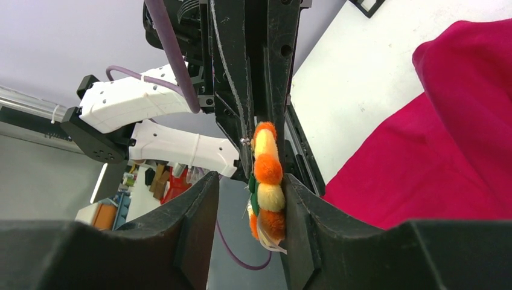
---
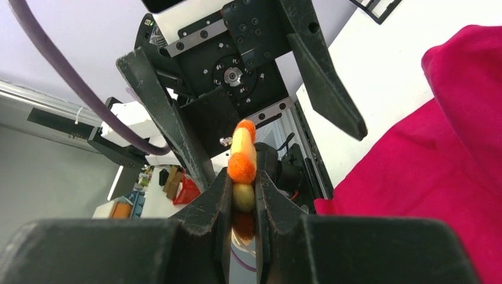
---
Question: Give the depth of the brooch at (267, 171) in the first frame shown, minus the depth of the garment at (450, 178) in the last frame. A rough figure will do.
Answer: -19 centimeters.

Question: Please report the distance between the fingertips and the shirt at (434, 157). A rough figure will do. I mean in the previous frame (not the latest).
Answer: 30 centimeters.

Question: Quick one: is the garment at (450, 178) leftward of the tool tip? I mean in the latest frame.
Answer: No.

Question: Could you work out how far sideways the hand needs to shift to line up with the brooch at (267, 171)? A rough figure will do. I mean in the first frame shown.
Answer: Right: 1 centimeter.

